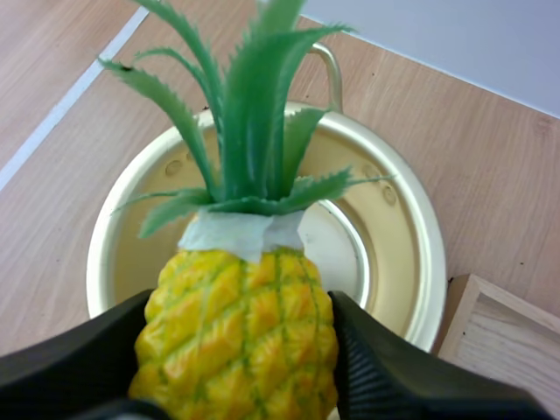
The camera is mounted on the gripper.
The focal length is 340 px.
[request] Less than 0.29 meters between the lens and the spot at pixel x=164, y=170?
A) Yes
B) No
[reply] A
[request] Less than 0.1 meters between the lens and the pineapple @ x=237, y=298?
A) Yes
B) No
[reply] A
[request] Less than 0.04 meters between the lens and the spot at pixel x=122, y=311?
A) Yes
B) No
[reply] B
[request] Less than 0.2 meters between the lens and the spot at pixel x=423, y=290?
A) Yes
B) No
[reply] A
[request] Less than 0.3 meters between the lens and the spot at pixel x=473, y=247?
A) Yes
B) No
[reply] A
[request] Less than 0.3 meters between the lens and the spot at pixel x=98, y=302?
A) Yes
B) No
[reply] A
